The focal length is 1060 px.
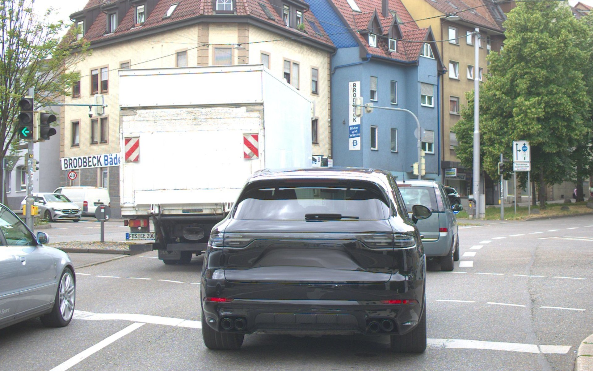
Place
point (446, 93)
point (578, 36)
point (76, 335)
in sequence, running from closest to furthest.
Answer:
point (76, 335)
point (578, 36)
point (446, 93)

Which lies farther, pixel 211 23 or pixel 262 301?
pixel 211 23

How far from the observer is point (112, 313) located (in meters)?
12.1

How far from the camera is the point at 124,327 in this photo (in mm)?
10886

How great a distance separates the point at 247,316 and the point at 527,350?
108 inches

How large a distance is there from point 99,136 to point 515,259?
50589 mm

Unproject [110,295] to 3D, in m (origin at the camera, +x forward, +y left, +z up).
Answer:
(14.02, 2.44, -1.50)

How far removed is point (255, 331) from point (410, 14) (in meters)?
71.6

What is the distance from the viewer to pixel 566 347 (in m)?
9.79

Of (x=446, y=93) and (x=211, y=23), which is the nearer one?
(x=211, y=23)

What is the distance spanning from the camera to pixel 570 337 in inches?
414

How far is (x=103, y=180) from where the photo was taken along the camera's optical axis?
224 ft

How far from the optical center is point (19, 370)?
8323 millimetres

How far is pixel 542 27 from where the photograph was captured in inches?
2233

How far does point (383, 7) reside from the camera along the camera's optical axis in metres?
75.3

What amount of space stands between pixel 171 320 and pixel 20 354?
2.74 m

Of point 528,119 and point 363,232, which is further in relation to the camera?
point 528,119

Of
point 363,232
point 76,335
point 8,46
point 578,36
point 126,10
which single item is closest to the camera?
point 363,232

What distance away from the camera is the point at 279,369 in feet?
28.2

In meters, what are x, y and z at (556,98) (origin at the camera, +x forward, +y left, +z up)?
(55.56, -13.76, 4.34)

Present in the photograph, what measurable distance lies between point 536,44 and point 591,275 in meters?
40.9

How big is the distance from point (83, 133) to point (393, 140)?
68.3 feet

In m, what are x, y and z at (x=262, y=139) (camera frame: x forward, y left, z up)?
(17.64, 0.54, 0.70)
